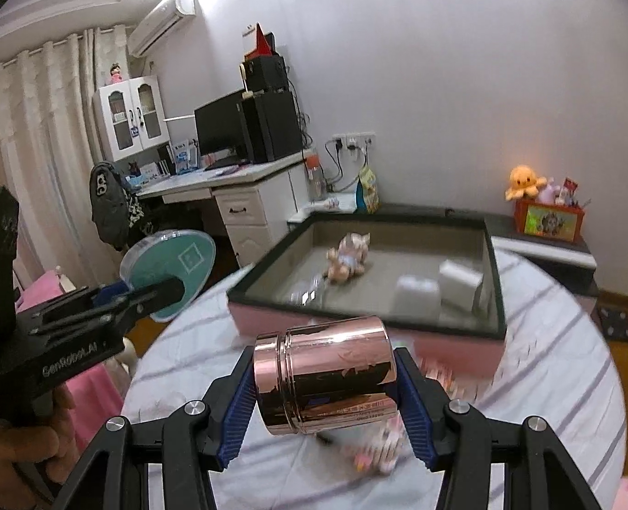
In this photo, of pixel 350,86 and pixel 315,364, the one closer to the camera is pixel 315,364.
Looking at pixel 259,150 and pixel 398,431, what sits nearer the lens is pixel 398,431.
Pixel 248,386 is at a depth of 0.3 ft.
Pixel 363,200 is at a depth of 4.6 ft.
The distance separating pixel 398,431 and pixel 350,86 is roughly 5.0 ft.
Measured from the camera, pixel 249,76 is 4.0 ft away.
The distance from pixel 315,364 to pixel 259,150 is 4.7 ft.
